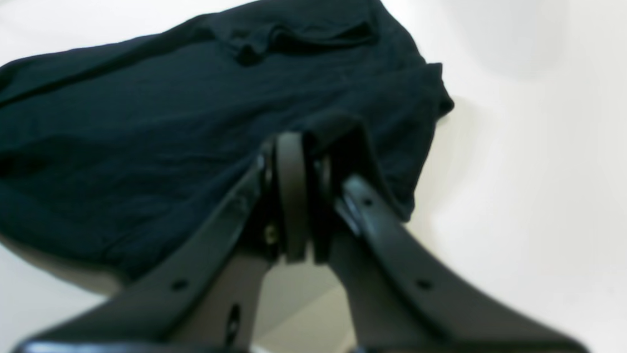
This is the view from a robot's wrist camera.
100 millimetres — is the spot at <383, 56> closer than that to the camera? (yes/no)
No.
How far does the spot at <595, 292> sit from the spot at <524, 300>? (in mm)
37
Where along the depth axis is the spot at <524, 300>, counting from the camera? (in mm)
168
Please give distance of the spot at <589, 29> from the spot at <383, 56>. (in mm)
178
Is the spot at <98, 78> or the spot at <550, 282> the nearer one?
spot at <550, 282>
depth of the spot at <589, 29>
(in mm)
271
